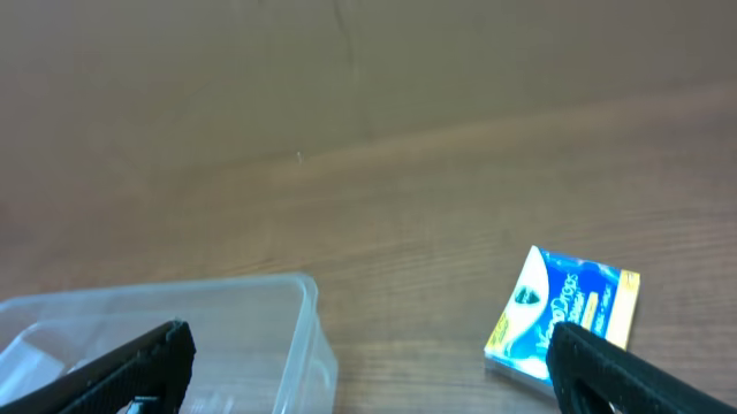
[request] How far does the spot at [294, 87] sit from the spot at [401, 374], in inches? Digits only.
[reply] 17.4
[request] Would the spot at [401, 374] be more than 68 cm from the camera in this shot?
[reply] no
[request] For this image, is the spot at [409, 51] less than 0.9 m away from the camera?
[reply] yes
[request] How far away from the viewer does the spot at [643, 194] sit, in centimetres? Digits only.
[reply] 37.9
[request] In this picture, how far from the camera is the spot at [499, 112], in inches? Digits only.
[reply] 22.3
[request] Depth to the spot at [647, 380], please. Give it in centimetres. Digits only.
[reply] 6.2
